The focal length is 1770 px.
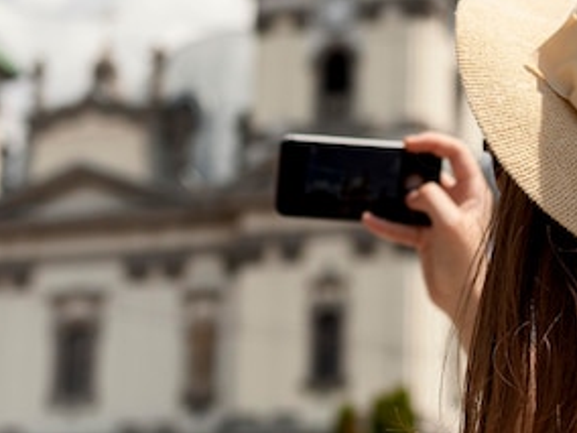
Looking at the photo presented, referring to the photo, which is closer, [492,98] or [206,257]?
[492,98]

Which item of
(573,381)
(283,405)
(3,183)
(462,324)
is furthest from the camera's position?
(3,183)

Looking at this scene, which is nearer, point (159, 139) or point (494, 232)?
point (494, 232)

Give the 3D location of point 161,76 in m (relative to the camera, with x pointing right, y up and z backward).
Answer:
(-2.61, 2.88, -36.40)

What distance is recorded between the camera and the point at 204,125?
39.6 m

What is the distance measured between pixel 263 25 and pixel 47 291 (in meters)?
6.64

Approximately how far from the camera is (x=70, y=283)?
34.3 metres

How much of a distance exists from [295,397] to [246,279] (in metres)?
2.44

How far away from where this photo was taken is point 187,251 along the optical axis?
33695 millimetres

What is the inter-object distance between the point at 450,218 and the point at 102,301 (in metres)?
31.7

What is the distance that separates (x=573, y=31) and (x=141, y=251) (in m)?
32.3

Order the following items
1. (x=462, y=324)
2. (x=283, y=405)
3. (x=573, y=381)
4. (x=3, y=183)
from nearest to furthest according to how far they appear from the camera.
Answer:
(x=573, y=381) < (x=462, y=324) < (x=283, y=405) < (x=3, y=183)

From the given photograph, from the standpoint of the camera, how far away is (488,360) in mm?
1762

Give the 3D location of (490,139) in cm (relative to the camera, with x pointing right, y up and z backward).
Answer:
(21, 8, -179)

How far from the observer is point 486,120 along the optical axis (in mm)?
1798

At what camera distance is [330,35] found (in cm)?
3259

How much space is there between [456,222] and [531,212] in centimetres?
84

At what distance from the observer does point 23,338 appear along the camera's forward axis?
34.4 m

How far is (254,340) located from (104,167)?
5.36m

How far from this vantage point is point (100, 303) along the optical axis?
112 feet

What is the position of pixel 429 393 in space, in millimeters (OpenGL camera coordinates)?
(2415, -3021, -30273)

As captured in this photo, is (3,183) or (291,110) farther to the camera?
(3,183)

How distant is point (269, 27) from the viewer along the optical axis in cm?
3335
